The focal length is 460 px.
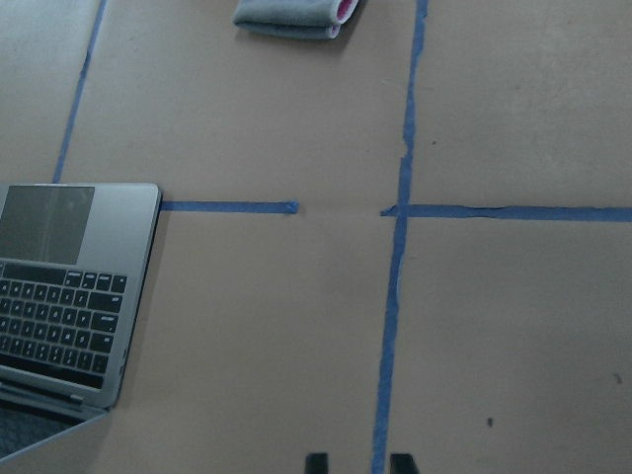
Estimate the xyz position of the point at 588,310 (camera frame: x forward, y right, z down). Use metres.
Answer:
(0.297, 0.176, 0.049)

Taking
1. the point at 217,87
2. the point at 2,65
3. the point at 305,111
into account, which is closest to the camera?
the point at 305,111

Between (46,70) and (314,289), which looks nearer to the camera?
(314,289)

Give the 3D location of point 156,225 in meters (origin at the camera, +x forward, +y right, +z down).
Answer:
(0.446, -0.157, -0.010)

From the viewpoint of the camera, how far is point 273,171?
0.415m

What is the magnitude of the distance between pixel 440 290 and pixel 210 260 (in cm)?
20.4

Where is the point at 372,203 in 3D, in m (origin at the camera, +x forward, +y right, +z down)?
(0.371, 0.045, -0.026)

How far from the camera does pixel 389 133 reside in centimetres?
38.3

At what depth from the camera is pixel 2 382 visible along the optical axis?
1.488 feet

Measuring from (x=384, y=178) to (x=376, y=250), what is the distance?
6.1 centimetres

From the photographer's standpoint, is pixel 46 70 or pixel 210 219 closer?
pixel 210 219

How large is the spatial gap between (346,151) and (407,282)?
4.97 inches

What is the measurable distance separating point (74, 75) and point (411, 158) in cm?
43.7

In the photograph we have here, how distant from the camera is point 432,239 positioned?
346mm

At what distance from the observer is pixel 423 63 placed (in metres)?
0.389

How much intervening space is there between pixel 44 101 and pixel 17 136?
56 mm

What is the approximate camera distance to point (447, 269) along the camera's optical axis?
33.6cm

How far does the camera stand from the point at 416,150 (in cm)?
37.0

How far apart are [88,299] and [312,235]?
0.234m

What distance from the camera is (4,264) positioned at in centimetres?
49.8

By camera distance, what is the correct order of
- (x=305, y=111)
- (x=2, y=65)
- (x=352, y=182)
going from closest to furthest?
(x=352, y=182), (x=305, y=111), (x=2, y=65)

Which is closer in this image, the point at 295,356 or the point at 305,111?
the point at 295,356

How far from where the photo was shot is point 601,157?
318 mm
